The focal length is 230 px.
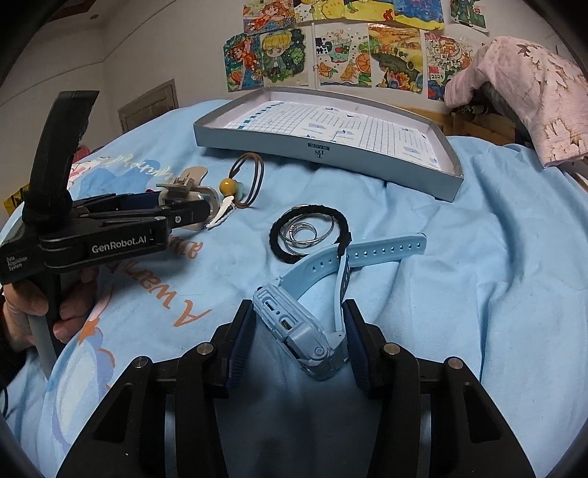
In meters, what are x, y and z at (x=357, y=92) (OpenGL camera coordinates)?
(0.295, 0.747, -0.873)

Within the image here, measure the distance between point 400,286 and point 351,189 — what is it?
0.412ft

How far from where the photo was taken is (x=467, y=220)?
5.66 inches

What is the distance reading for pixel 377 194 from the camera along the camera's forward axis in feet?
0.678

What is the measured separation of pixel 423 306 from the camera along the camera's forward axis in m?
0.100

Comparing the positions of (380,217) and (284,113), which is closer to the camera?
(380,217)

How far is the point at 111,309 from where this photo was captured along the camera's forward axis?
0.092m

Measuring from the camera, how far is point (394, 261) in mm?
129

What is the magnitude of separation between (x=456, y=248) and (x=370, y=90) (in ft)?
3.492

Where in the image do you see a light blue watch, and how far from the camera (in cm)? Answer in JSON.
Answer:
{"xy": [305, 331], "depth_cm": 7.9}

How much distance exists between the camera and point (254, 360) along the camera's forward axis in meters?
0.095

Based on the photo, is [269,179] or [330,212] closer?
[330,212]

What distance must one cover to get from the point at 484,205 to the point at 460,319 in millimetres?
163

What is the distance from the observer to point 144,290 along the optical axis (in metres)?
0.110

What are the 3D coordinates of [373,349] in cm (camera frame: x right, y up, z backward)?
(2.8, -3.7, -7.4)

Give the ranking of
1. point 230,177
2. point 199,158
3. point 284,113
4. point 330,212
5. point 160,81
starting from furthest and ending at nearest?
point 160,81, point 284,113, point 199,158, point 230,177, point 330,212

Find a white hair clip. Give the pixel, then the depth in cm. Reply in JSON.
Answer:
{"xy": [221, 217], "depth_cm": 17.6}

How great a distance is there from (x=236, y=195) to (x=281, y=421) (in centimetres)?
18.7

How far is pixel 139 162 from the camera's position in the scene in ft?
0.834
